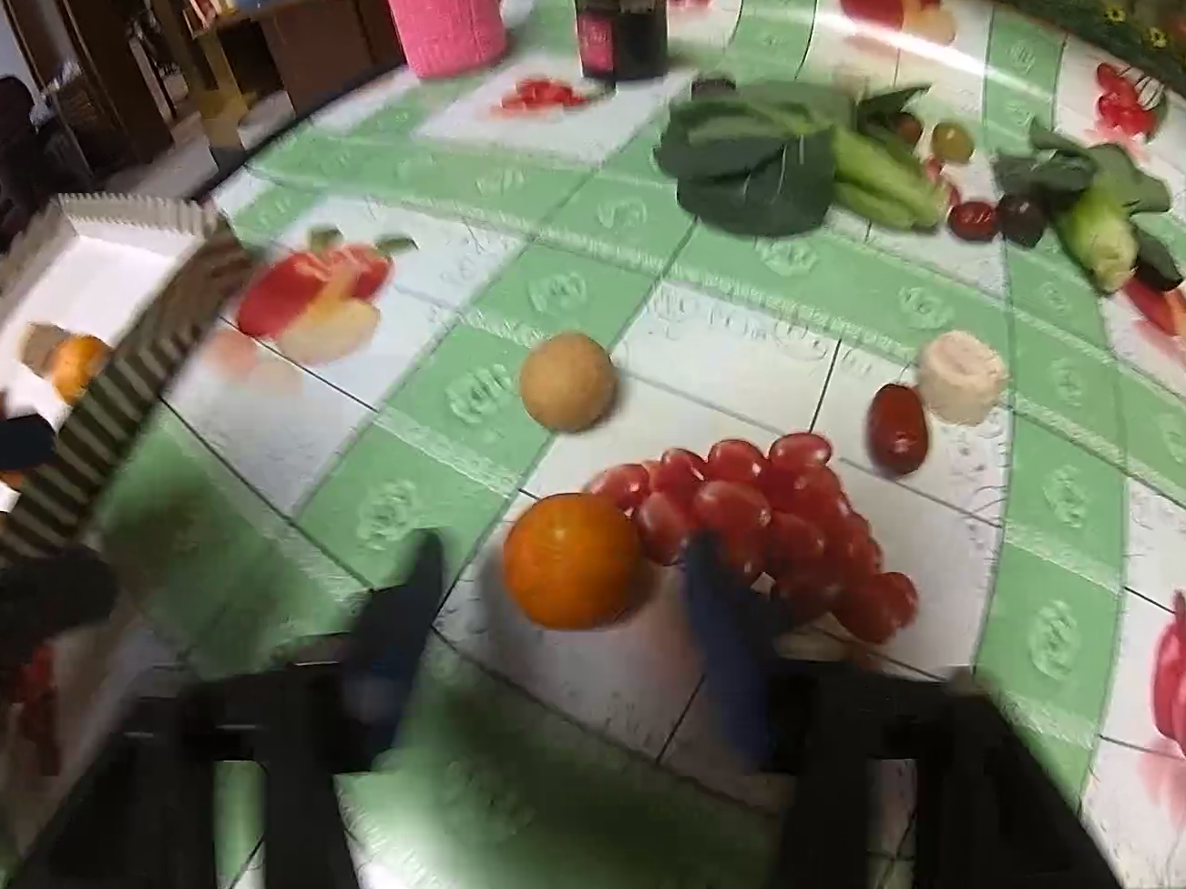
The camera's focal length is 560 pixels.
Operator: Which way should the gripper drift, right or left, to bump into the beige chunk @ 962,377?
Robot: Right.
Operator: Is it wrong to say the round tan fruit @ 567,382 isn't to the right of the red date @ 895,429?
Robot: No.
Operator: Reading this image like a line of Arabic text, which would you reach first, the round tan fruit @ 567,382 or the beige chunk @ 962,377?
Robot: The beige chunk.
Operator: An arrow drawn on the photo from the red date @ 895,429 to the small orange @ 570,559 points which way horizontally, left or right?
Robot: Left.
